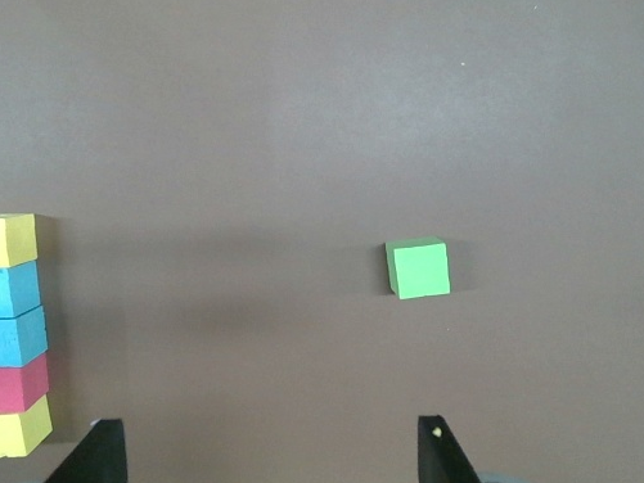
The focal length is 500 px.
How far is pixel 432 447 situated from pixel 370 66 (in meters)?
0.527

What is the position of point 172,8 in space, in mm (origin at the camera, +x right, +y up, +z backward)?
(-176, 275, -578)

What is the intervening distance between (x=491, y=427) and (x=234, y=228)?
426 millimetres

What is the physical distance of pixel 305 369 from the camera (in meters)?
0.650

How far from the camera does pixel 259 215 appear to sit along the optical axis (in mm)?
618

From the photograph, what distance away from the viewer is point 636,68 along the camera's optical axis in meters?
0.587

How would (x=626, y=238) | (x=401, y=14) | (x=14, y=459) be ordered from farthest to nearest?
(x=14, y=459) → (x=626, y=238) → (x=401, y=14)

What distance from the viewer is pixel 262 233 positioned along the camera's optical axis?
622 millimetres

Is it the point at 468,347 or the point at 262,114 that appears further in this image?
the point at 468,347

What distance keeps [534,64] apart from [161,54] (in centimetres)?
44.1

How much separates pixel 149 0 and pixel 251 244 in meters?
0.314

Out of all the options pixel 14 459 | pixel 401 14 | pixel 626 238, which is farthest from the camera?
pixel 14 459

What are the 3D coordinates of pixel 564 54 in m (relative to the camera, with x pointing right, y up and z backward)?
(0.283, 0.218, -0.585)

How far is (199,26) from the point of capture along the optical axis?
582 millimetres

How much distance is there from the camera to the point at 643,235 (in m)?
0.618

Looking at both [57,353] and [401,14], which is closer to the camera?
[401,14]

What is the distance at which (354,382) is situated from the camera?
65.2cm

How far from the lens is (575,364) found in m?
0.646

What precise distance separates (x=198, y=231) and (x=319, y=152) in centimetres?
18.1

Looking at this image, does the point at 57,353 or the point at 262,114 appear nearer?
the point at 262,114

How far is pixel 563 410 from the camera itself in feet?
2.152

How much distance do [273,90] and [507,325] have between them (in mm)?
414

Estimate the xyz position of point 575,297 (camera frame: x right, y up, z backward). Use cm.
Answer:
(31.8, -7.0, -63.1)
